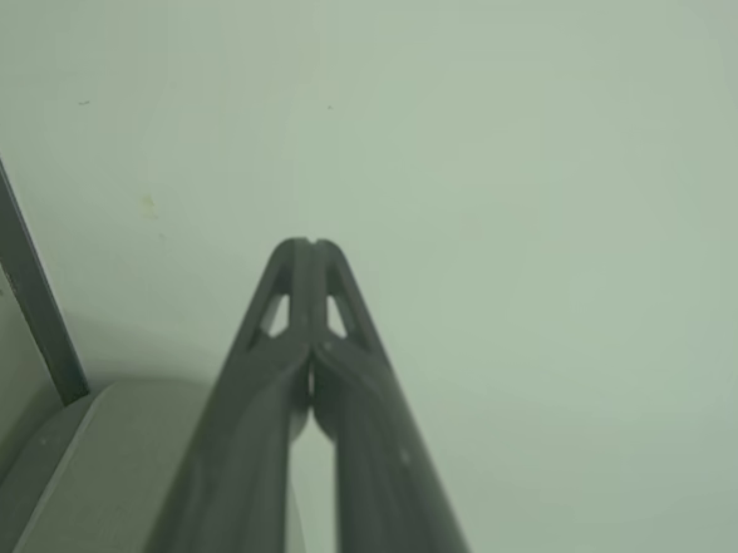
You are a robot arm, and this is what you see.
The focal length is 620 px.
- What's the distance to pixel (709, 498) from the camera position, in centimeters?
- 88 cm
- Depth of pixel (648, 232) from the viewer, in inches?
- 26 in
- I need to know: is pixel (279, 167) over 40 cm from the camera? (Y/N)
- Y
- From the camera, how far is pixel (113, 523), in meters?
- 0.61 m
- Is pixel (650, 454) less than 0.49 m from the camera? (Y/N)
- N
